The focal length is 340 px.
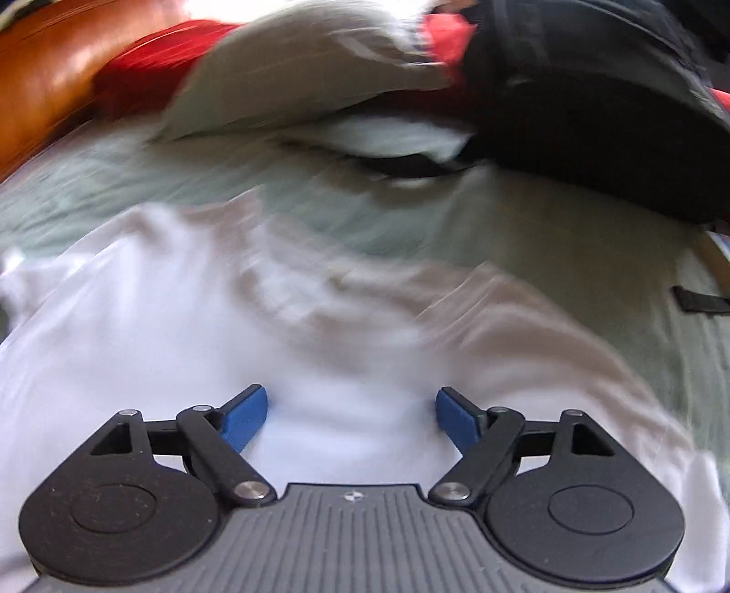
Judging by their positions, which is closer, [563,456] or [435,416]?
[563,456]

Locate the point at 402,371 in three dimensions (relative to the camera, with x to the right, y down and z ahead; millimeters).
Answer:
(23, 27, 154)

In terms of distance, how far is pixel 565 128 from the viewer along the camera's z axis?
0.214 m

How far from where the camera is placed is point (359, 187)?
267 mm

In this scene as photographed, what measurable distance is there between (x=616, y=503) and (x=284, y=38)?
0.523 m

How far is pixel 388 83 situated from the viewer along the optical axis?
0.320 metres

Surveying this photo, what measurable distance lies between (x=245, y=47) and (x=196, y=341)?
448 mm

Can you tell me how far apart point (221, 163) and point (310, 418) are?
31.3cm

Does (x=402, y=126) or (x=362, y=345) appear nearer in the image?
(x=362, y=345)

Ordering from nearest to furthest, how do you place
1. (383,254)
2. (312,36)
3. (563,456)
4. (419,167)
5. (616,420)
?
(563,456), (616,420), (383,254), (419,167), (312,36)

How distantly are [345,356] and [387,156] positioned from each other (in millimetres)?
204

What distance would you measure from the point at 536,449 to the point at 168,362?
169 mm

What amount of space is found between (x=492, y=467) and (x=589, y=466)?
0.081 ft

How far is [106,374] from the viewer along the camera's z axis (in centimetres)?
15.4

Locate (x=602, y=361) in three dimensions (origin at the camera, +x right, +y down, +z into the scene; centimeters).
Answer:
(13.3, 2.6, 14.5)

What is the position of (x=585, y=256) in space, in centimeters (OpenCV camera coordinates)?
(17.1, -4.2, 20.6)

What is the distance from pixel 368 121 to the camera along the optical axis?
0.361 m

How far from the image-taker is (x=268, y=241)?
21.4cm

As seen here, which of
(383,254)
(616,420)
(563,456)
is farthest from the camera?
(383,254)

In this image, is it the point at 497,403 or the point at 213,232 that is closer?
the point at 497,403

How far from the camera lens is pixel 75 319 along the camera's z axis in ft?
0.595

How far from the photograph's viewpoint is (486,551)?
43mm

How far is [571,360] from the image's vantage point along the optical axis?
0.148 metres
